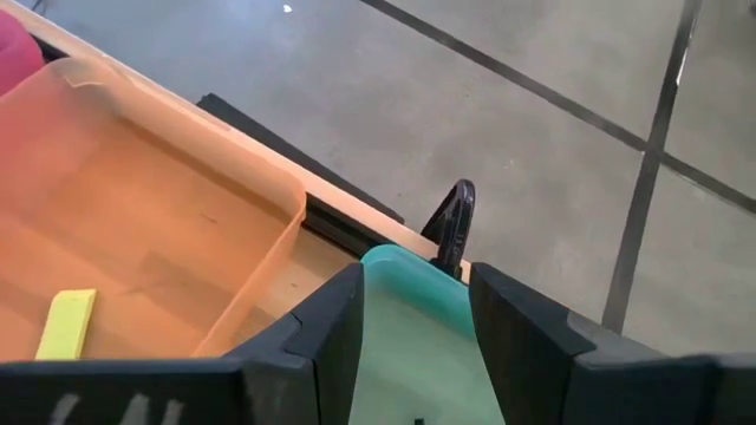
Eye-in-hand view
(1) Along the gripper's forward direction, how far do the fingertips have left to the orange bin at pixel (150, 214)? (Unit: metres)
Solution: 0.161 metres.
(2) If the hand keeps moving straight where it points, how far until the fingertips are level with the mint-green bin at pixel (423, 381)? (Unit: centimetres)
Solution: 10.9 centimetres.
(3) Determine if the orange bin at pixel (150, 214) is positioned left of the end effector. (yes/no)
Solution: Yes.
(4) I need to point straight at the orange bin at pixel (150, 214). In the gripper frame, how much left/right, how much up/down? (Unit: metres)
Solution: Left by 0.182 metres and down by 0.041 metres.
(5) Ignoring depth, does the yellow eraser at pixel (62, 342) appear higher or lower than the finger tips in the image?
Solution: Lower.
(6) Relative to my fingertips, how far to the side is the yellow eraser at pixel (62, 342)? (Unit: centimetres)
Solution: Left by 20.5 centimetres.
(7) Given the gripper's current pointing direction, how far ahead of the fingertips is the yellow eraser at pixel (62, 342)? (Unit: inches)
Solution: 3.5 inches.
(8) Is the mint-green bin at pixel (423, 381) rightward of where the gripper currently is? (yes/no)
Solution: Yes.
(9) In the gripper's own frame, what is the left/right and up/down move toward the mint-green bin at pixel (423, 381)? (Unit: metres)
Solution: Right by 0.015 metres and down by 0.145 metres.
